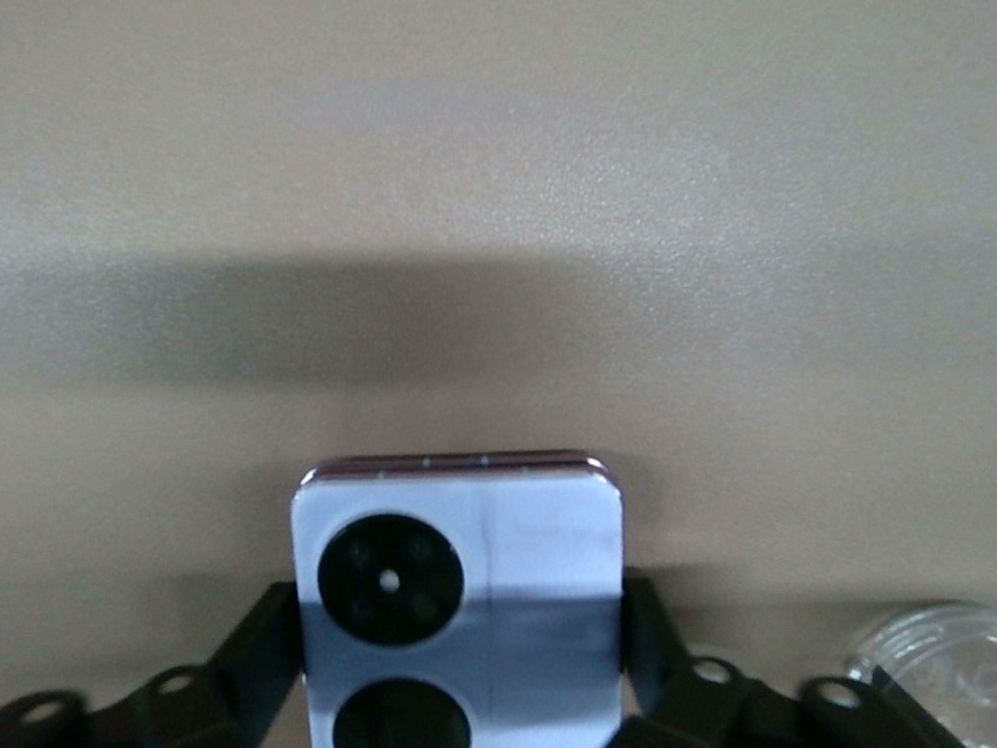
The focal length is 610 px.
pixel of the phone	x=460, y=546
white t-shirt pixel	Not in view.
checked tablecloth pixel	Checked tablecloth not visible.
